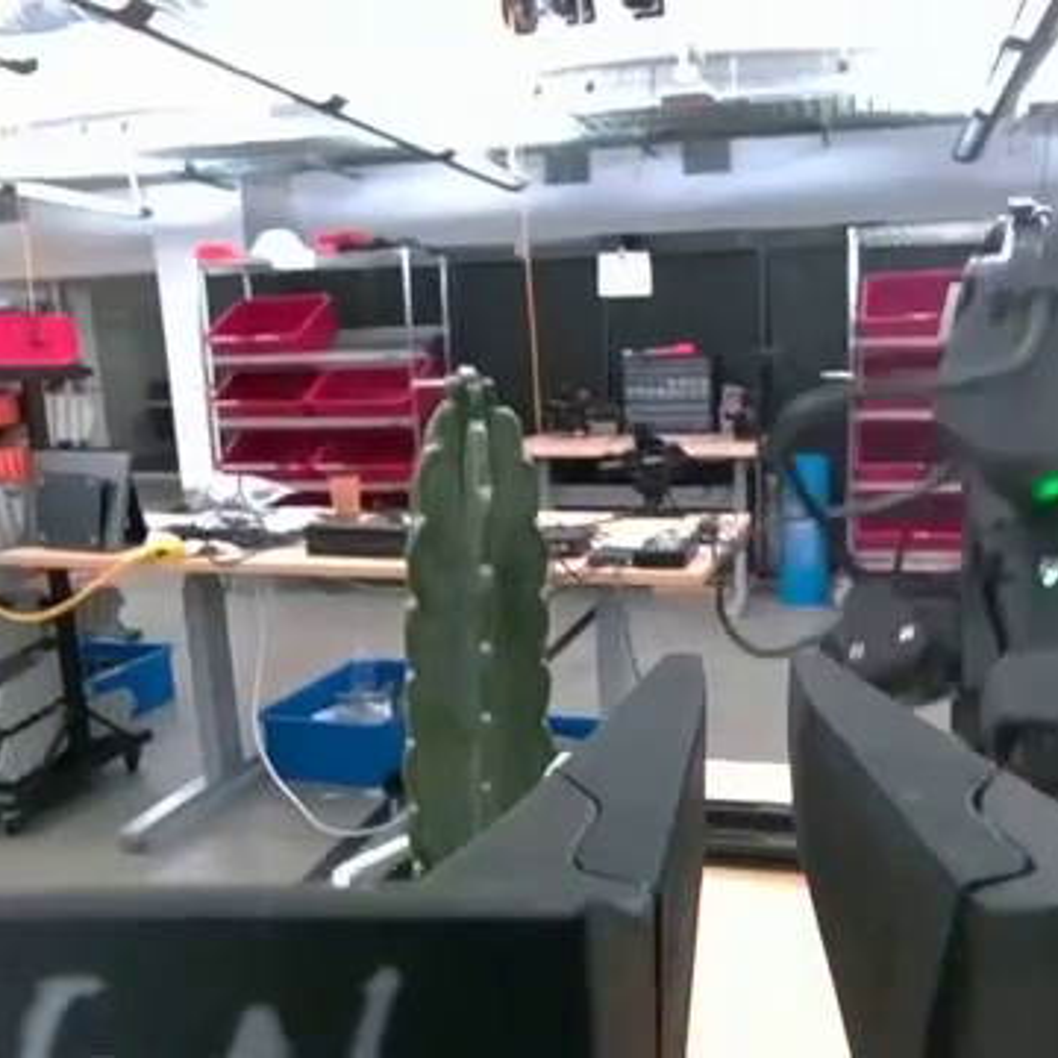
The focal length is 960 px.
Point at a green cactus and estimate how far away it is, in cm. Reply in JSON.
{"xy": [483, 747], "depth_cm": 40.0}
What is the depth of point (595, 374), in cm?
490.4
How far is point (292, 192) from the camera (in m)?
5.237
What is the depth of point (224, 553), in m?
2.241
